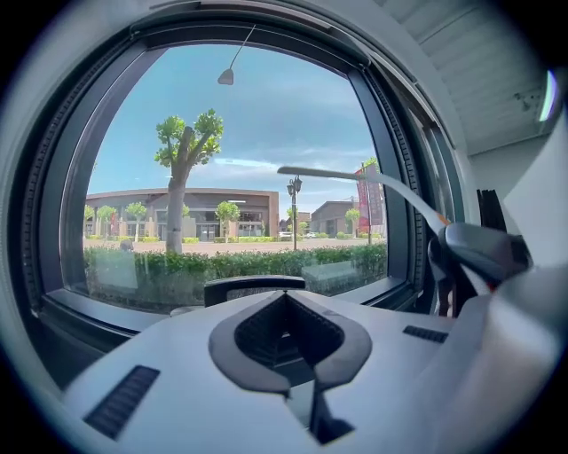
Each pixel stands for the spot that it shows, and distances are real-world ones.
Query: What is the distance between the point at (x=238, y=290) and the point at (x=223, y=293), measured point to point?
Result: 19 millimetres
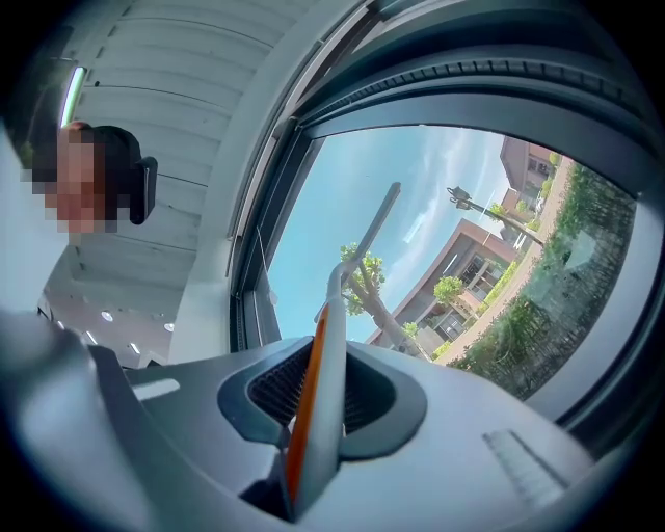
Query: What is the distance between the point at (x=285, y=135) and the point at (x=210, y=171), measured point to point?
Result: 1187 millimetres
